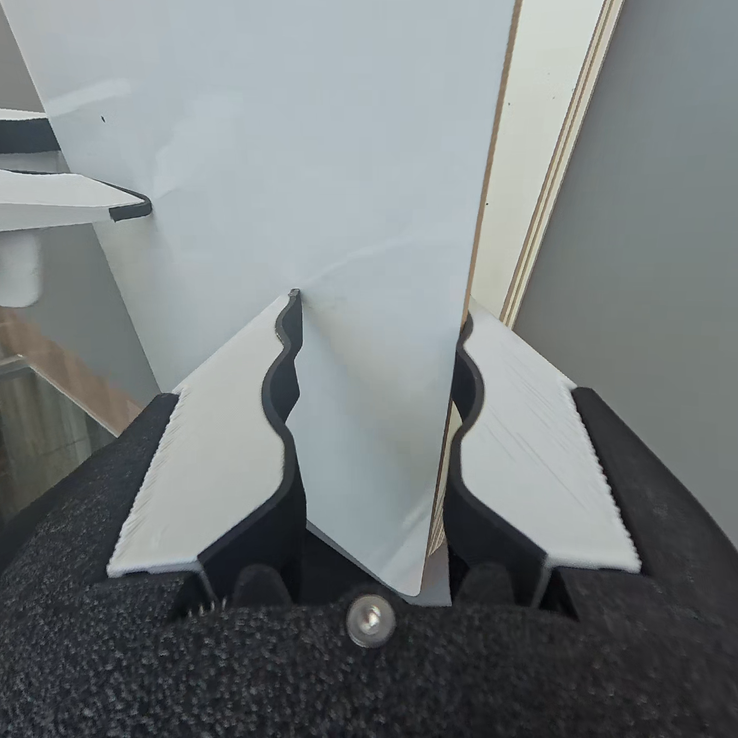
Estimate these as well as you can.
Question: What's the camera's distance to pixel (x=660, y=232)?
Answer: 14.1 cm

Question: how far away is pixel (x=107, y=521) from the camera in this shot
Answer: 6.9 cm

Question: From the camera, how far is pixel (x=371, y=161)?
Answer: 10.5 cm

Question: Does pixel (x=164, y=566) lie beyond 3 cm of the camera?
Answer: yes

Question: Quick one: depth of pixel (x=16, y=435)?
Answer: 383.6 cm

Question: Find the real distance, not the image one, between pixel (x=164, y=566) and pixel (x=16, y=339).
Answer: 376.1 cm

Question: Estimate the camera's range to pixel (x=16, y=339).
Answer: 299.6 cm

